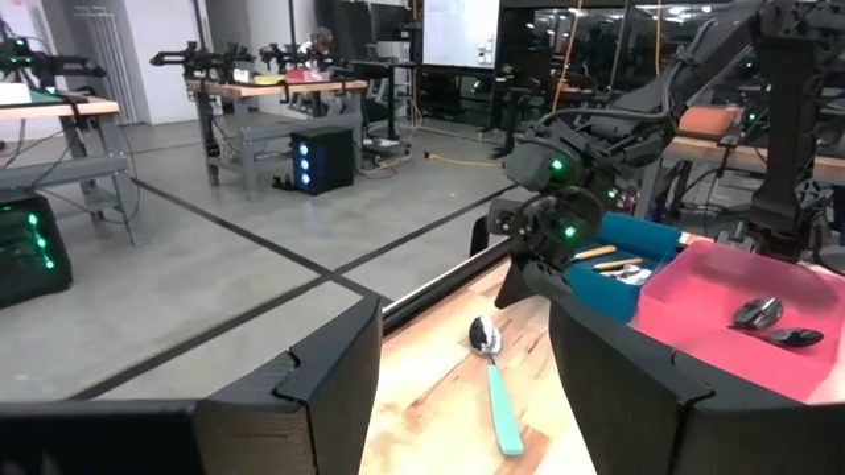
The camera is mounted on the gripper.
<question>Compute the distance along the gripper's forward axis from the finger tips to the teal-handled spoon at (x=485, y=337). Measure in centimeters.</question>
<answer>Roughly 34.0 cm.</answer>
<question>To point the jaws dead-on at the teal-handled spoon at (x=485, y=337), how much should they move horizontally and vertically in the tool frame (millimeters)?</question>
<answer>You'd move 57 mm right and 223 mm down.</answer>
